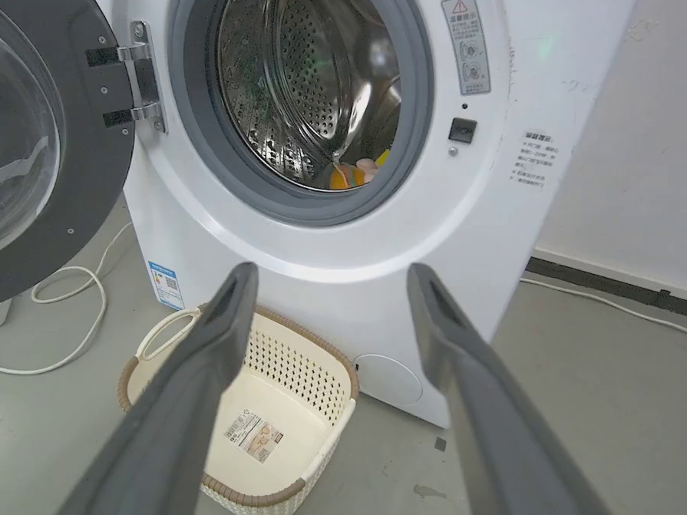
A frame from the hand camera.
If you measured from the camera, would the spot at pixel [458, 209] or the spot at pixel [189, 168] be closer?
The spot at pixel [458, 209].
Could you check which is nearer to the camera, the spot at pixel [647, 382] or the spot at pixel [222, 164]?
The spot at pixel [222, 164].
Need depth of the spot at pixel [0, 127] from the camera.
32.6 centimeters.
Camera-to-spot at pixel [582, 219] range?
86.4 centimeters.
